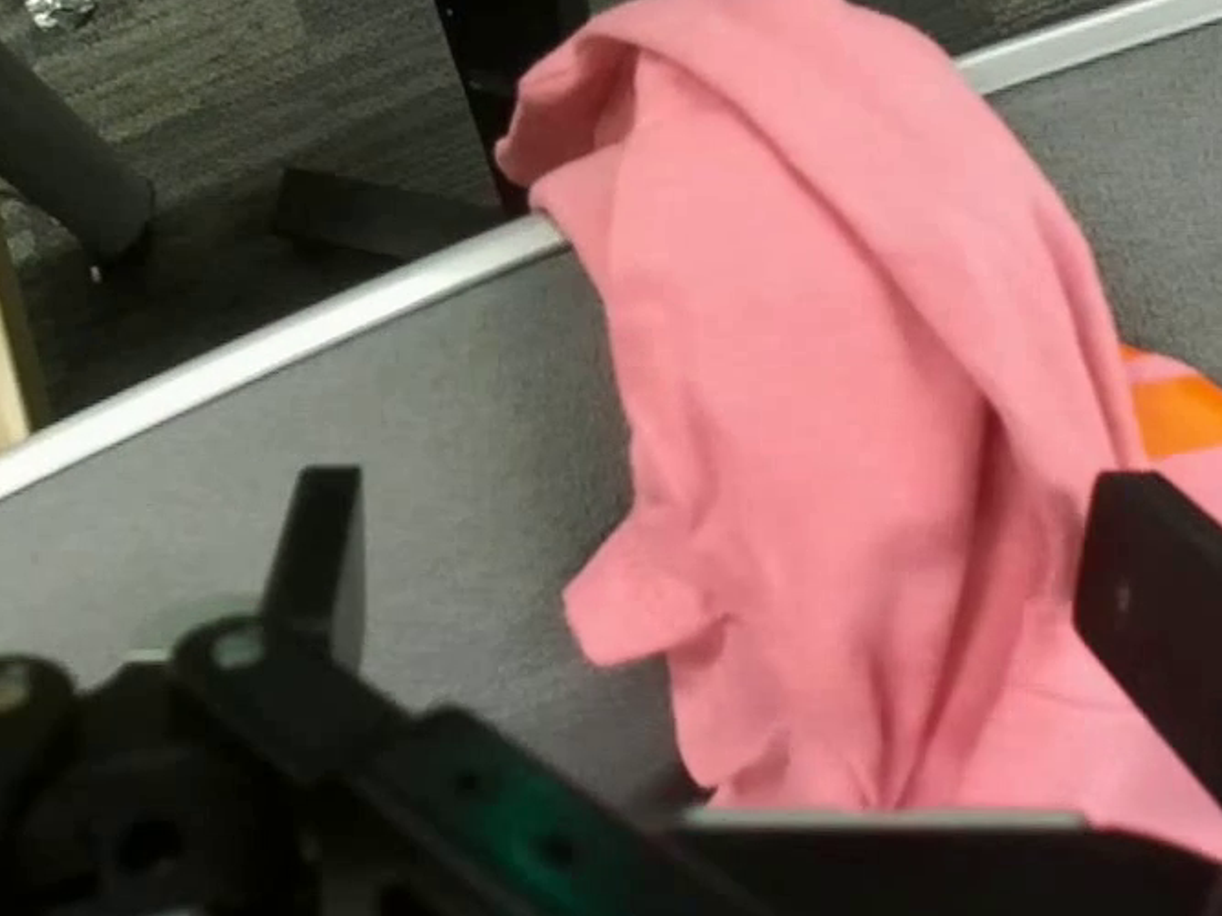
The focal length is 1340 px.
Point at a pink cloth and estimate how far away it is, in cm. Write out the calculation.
Pixel: (807, 209)
Endpoints: (635, 487), (1128, 375)
Size in the image = √((1128 - 635)² + (487 - 375)²) = 506 px
Physical size ≈ 6.9 cm
Depth = focal length × physical size / size in the image = 1340 × 6.9 / 506 = 18.3 cm
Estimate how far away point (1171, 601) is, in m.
0.14
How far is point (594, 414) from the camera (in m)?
0.21
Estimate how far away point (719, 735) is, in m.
0.20
